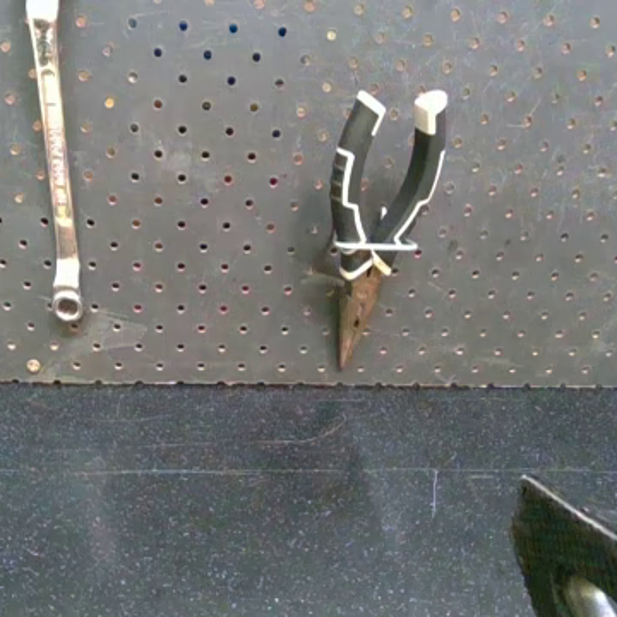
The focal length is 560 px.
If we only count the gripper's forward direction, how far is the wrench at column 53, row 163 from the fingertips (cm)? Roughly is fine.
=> ~22 centimeters.
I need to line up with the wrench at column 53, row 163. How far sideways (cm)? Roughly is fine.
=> Left by 11 centimeters.
